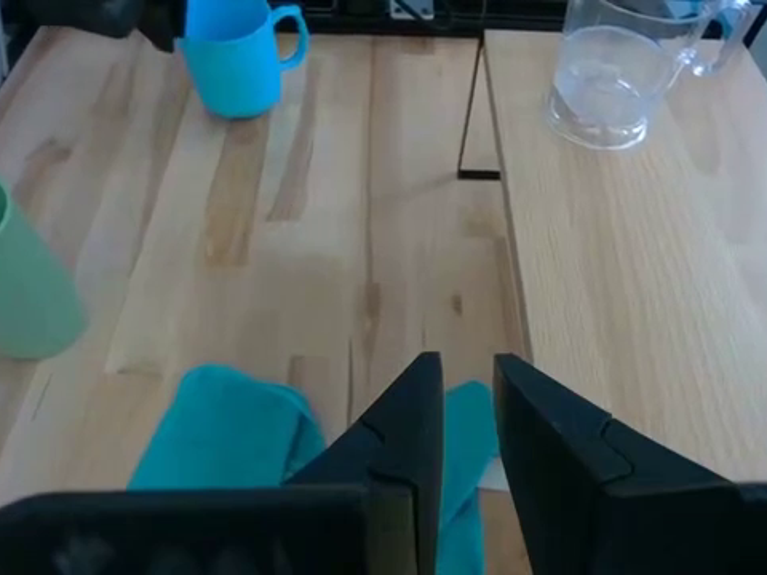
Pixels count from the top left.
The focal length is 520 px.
Q: Where is the blue mug near (226, 85) relative to my fingertips, in my own frame?
Options: right: 19 cm, up: 6 cm, forward: 40 cm | left: 19 cm, down: 6 cm, forward: 40 cm | right: 19 cm, down: 6 cm, forward: 40 cm | left: 19 cm, up: 6 cm, forward: 40 cm
A: left: 19 cm, up: 6 cm, forward: 40 cm
